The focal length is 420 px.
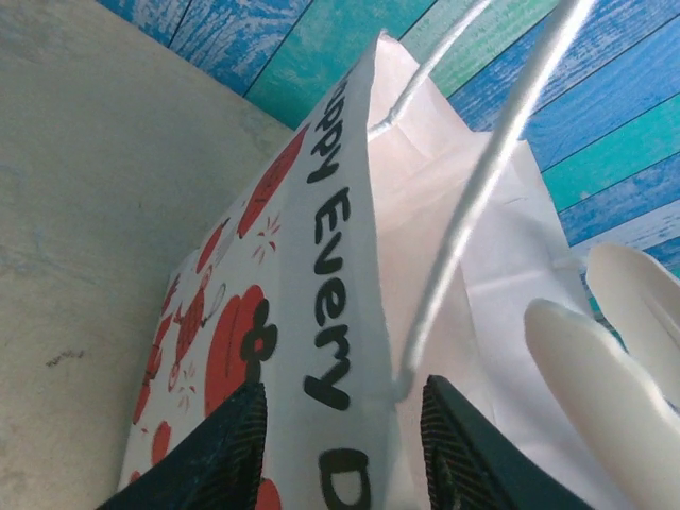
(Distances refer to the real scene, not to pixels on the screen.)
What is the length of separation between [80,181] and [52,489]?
217 millimetres

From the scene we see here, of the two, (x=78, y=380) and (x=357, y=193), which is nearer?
(x=357, y=193)

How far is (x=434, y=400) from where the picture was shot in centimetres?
8.3

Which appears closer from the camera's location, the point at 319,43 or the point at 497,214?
the point at 497,214

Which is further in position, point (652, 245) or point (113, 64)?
point (652, 245)

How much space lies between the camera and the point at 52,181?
31.2 cm

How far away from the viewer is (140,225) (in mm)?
344

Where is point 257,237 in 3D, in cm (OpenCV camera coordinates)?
(-3.5, -0.8, 17.4)

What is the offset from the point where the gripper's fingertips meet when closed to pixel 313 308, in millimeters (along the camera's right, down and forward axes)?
(-9, -18, 26)

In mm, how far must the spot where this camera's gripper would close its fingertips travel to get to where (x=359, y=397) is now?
4

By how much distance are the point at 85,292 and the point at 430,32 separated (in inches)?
16.06

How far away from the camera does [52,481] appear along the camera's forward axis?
24.4 centimetres

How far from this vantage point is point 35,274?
281mm

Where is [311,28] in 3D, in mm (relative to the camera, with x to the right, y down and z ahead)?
(-32, -242, 438)

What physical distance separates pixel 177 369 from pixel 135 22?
406 mm

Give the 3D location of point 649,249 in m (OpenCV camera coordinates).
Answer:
(0.528, -0.011, 0.704)

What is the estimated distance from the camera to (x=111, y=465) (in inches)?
10.43

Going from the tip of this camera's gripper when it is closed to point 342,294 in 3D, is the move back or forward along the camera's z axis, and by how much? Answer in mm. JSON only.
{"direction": "forward", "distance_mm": 18}

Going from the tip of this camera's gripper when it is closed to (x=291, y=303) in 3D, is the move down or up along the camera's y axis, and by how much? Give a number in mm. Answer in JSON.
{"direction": "up", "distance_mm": 18}

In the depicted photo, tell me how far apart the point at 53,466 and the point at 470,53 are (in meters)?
0.51

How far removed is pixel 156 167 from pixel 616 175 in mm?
593

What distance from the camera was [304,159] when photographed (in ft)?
0.52

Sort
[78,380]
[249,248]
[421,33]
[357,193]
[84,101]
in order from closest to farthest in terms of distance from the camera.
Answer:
[357,193], [249,248], [78,380], [84,101], [421,33]

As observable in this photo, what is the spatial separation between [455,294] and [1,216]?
0.30 metres

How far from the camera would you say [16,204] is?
0.29m

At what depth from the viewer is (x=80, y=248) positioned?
1.005 ft

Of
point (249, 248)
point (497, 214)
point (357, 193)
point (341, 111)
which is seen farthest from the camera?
point (497, 214)
